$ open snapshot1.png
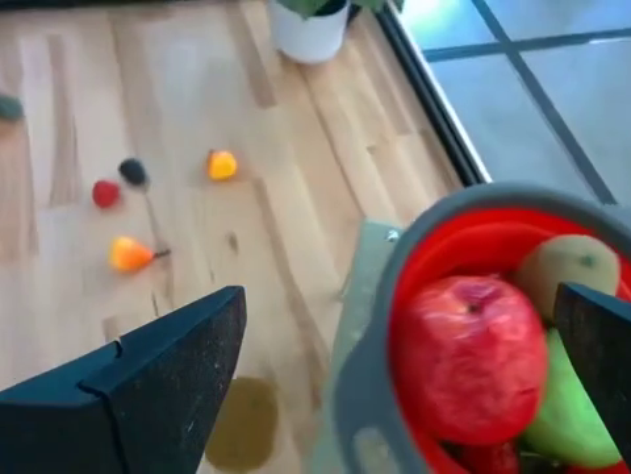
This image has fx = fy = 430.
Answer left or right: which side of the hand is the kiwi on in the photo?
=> right
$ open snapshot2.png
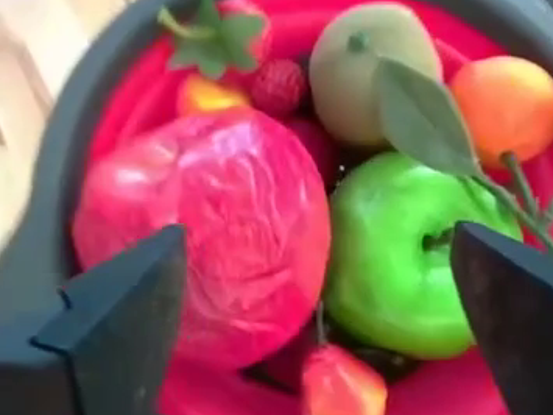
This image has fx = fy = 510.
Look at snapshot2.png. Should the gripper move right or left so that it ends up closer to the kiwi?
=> right
